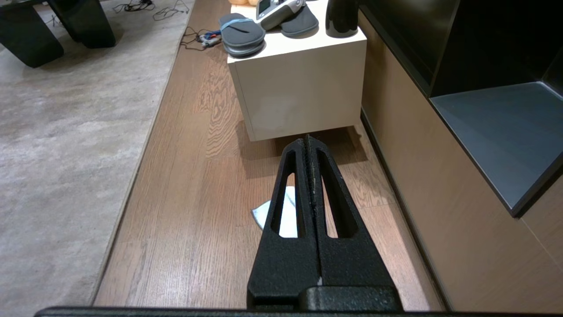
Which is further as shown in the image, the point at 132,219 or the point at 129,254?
the point at 132,219

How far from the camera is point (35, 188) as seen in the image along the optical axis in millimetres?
1079

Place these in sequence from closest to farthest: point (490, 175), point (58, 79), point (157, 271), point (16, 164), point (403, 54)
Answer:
point (490, 175) → point (403, 54) → point (157, 271) → point (16, 164) → point (58, 79)

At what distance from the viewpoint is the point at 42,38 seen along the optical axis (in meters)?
1.77

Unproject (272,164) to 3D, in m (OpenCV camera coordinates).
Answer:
(-0.028, 0.031, 1.021)

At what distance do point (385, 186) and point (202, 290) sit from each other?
621 mm

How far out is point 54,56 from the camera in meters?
1.86

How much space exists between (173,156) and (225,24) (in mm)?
549

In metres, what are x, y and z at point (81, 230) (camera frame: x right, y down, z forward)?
(-0.653, 0.248, 0.918)

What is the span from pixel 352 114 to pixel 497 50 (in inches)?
17.19

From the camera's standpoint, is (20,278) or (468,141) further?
(20,278)

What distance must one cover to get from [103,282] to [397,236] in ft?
2.77

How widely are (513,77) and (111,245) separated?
3.724ft

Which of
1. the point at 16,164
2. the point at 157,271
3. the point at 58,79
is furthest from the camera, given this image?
the point at 58,79

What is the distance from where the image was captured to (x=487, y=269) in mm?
471

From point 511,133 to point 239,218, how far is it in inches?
27.73

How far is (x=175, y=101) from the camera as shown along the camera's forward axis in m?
1.37

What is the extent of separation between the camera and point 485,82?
0.57 m

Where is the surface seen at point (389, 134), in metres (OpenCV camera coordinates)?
(0.326, -0.064, 0.847)

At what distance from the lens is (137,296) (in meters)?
0.76

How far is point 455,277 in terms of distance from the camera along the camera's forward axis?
58.0 centimetres

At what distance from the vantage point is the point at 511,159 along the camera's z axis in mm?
446

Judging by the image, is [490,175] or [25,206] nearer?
[490,175]
